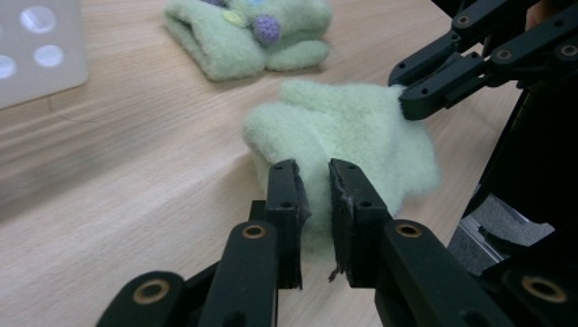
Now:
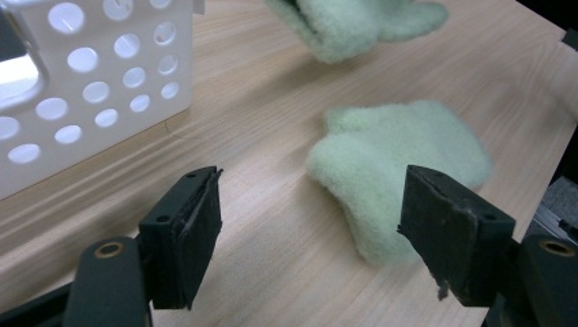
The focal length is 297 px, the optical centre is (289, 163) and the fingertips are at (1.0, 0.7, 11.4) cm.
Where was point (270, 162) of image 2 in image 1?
[184, 157]
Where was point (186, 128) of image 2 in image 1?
[77, 108]
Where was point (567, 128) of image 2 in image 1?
[490, 141]
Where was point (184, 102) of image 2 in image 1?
[76, 76]
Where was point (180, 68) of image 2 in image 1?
[64, 32]
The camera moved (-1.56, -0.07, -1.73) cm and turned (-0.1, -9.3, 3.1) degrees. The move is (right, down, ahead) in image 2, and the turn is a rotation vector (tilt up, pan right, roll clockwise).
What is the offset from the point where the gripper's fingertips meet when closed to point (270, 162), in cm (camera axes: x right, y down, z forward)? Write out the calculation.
In image 1: (184, 157)
Lens distortion: small
With the camera's turn undone = (184, 157) rotated by (0.1, 9.3, -3.1) degrees = (236, 161)
Disparity in x = 236 - 270 = -34 px
Pixels from centre = 236 - 289 = -53 px
Depth = (focal length · move right - pixels from centre · move ahead) / disparity = (297 · (-1.56) - (-53) · (-1.73)) / (-34) = (-463.32 - 91.69) / (-34) = -555.01 / (-34) = 16.3 cm
Right of the camera = (x - centre x) · depth / focal length = (270 - 289) · 16.3 / 297 = -1.0 cm
Down from the camera = (y - centre y) · depth / focal length = (162 - 163) · 16.3 / 297 = -0.1 cm
Offset = (right, down, depth) - fingertips = (-1.0, -0.1, 16.3) - (1.0, 0.7, 11.4) = (-2.0, -0.8, 4.9) cm
Would the fingertips close on that exact spot? no
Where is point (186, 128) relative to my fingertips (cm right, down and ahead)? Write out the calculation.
In image 1: (77, 108)
Lens distortion: small
With the camera's turn undone = (77, 108) rotated by (0.1, 9.3, -3.1) degrees = (140, 122)
Disparity in x = 140 - 186 = -46 px
Pixels from centre = 140 - 289 = -149 px
Depth = (focal length · move right - pixels from centre · move ahead) / disparity = (297 · (-1.56) - (-149) · (-1.73)) / (-46) = (-463.32 - 257.77) / (-46) = -721.09 / (-46) = 15.7 cm
Right of the camera = (x - centre x) · depth / focal length = (186 - 289) · 15.7 / 297 = -5.4 cm
Down from the camera = (y - centre y) · depth / focal length = (128 - 163) · 15.7 / 297 = -1.9 cm
Offset = (right, down, depth) - fingertips = (-5.4, -1.9, 15.7) - (1.0, 0.7, 11.4) = (-6.4, -2.6, 4.3) cm
Would the fingertips close on that exact spot? no
